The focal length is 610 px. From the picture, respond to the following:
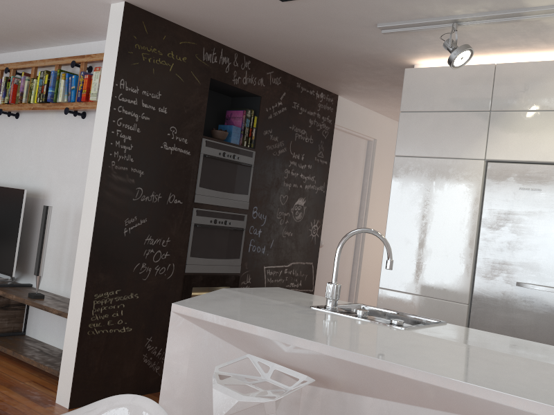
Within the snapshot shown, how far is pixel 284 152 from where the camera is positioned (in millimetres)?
5151

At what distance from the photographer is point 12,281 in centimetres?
522

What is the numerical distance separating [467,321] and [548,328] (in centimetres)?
48

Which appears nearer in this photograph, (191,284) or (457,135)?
(457,135)

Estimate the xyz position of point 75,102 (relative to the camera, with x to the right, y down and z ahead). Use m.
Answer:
(-1.53, -0.80, 4.68)

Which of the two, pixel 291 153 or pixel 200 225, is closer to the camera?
pixel 200 225

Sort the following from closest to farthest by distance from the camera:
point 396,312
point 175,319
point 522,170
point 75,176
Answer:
point 175,319
point 396,312
point 522,170
point 75,176

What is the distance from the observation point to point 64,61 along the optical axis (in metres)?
4.84

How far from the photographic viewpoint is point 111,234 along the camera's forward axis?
12.6 feet

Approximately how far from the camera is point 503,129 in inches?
149

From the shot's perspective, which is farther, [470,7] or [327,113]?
[327,113]

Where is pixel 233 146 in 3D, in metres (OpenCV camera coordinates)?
(-0.33, -0.46, 4.63)

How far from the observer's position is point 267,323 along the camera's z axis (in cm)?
245

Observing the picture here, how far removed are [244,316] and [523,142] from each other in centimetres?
217

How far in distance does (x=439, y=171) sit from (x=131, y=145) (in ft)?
6.57

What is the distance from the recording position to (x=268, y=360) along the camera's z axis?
2.43m

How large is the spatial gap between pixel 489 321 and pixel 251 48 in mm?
2489

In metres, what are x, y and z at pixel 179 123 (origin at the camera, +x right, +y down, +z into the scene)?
(-0.67, -0.58, 4.21)

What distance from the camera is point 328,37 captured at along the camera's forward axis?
13.0ft

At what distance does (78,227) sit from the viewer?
4.77 meters

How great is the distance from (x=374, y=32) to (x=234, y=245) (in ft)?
6.37

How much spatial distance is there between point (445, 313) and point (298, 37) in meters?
2.04

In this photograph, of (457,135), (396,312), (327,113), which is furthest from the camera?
(327,113)
